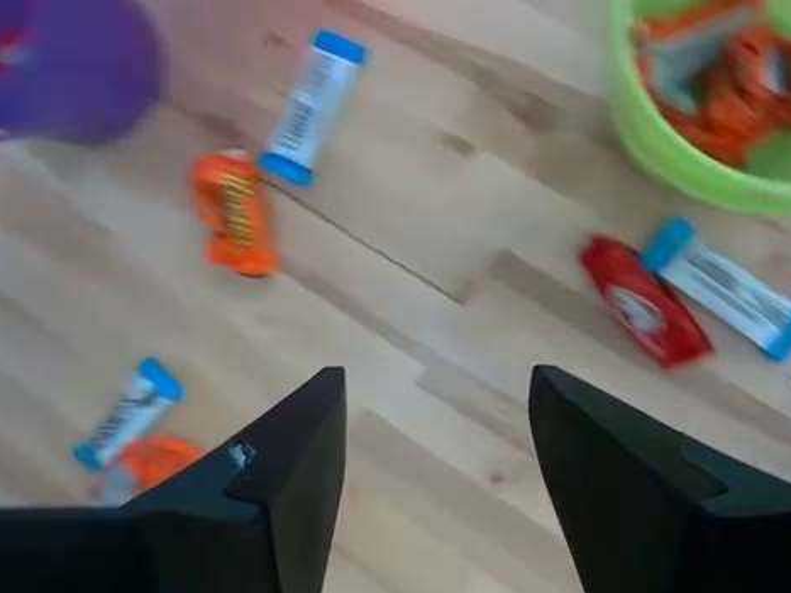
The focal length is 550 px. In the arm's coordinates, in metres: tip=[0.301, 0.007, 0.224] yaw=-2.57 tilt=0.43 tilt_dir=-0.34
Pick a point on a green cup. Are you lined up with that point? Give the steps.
Green cup: pixel (759, 85)
Where the gripper would land: (519, 323)
Gap right in the image ~ 0.112 m
Gap up in the image ~ 0.117 m
Image right, in the arm's axes = (cos(yaw), sin(yaw)) = (cos(-2.57), sin(-2.57)) = (-0.841, -0.541)
Image up, in the arm's axes = (-sin(yaw), cos(yaw)) = (0.541, -0.841)
Move = gap right * image right + gap up * image up = 0.112 * (-0.841, -0.541) + 0.117 * (0.541, -0.841) = (-0.031, -0.159) m
Target = tip + move = (0.301, 0.007) + (-0.031, -0.159) = (0.270, -0.152) m
Length of the move = sqrt((-0.031)**2 + (-0.159)**2) = 0.162 m
Lined up (within 0.02 m)? 0.162 >= 0.02, so no
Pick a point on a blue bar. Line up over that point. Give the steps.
Blue bar: pixel (724, 288)
Where the gripper would land: (519, 323)
Gap right in the image ~ 0.109 m
Gap up in the image ~ 0.021 m
Image right, in the arm's axes = (cos(yaw), sin(yaw)) = (cos(-2.57), sin(-2.57)) = (-0.841, -0.541)
Image up, in the arm's axes = (-sin(yaw), cos(yaw)) = (0.541, -0.841)
Move = gap right * image right + gap up * image up = 0.109 * (-0.841, -0.541) + 0.021 * (0.541, -0.841) = (-0.080, -0.077) m
Target = tip + move = (0.301, 0.007) + (-0.080, -0.077) = (0.221, -0.070) m
Length of the move = sqrt((-0.080)**2 + (-0.077)**2) = 0.111 m
Lined up to begin with (within 0.02 m)? 0.111 >= 0.02, so no
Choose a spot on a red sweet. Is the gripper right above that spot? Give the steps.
Red sweet: pixel (641, 302)
Where the gripper would land: (519, 323)
Gap right in the image ~ 0.066 m
Gap up in the image ~ 0.014 m
Image right, in the arm's axes = (cos(yaw), sin(yaw)) = (cos(-2.57), sin(-2.57)) = (-0.841, -0.541)
Image up, in the arm's axes = (-sin(yaw), cos(yaw)) = (0.541, -0.841)
Move = gap right * image right + gap up * image up = 0.066 * (-0.841, -0.541) + 0.014 * (0.541, -0.841) = (-0.048, -0.047) m
Target = tip + move = (0.301, 0.007) + (-0.048, -0.047) = (0.253, -0.040) m
Length of the move = sqrt((-0.048)**2 + (-0.047)**2) = 0.067 m
Lined up (within 0.02 m)? 0.067 >= 0.02, so no
